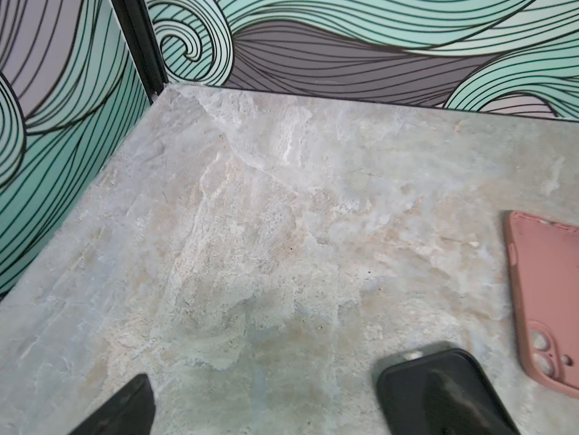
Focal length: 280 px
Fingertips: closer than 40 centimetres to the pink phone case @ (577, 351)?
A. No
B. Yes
B
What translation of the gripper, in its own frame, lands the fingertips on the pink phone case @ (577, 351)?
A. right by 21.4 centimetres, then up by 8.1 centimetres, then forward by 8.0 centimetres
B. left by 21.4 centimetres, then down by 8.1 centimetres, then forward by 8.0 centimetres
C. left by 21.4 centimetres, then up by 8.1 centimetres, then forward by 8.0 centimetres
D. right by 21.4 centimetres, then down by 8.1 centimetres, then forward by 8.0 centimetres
D
